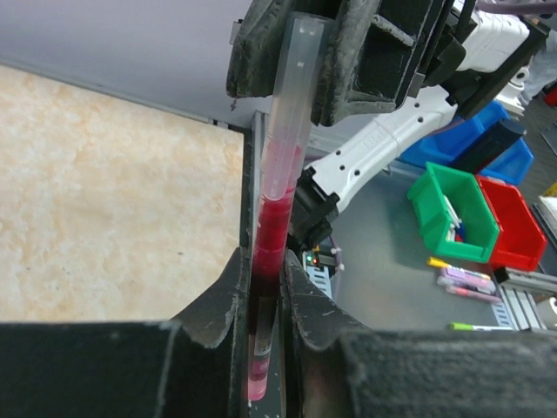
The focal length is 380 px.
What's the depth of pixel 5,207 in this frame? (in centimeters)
Looks like 46.1 cm.

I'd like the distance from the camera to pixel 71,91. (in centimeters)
I'd say 61.4 cm.

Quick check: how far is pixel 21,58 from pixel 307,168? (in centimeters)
Around 55.3 cm.

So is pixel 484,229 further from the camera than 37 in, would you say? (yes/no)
No

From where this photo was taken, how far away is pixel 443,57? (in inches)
The depth is 10.3 in.

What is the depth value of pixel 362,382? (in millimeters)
35 mm from the camera.

